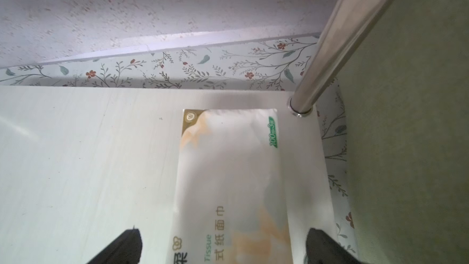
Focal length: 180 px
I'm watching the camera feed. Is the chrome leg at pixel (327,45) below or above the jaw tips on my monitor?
Above.

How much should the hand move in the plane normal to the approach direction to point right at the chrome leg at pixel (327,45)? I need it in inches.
Right 3.4 inches and up 3.4 inches.

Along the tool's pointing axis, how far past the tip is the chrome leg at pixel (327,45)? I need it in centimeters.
Around 10.5 centimeters.

